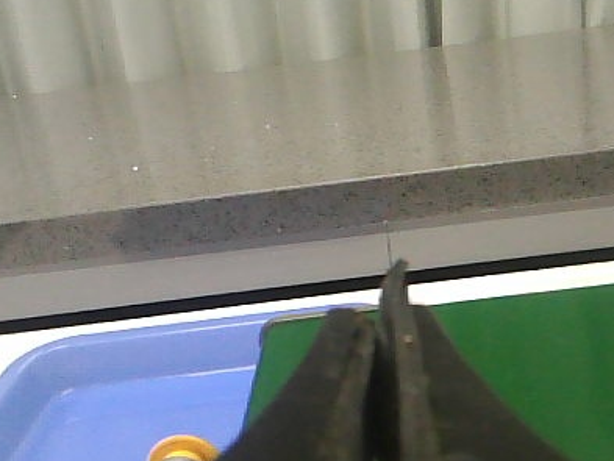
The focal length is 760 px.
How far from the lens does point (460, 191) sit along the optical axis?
592 mm

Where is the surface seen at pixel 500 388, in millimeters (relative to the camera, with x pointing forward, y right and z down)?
(361, 91, 74)

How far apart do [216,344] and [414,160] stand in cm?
21.4

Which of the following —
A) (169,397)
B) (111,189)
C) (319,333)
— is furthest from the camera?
(111,189)

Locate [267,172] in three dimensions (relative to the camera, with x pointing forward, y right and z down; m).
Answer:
(0.649, -0.033, -0.049)

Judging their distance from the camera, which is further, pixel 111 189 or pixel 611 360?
pixel 111 189

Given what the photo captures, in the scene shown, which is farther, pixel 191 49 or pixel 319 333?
pixel 191 49

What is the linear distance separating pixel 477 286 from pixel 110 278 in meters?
0.298

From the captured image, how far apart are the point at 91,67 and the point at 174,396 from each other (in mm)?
847

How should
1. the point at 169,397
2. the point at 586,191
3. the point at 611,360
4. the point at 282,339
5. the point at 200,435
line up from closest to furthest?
the point at 611,360, the point at 282,339, the point at 200,435, the point at 169,397, the point at 586,191

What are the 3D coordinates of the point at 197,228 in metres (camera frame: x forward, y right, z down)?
(0.622, -0.087, -0.002)

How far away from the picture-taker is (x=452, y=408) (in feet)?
0.276

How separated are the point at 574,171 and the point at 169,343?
325 millimetres

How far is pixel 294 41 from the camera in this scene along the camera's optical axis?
1185 mm

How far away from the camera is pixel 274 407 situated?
89 mm

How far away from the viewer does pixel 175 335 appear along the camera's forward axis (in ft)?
1.796

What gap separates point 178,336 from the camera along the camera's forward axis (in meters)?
0.547

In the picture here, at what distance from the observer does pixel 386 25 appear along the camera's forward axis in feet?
3.807

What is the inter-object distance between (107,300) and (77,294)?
0.024 m

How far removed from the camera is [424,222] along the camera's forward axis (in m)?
0.607

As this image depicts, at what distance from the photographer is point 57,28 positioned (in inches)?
47.51

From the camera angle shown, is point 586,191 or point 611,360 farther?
point 586,191

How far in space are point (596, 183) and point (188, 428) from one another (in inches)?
13.64
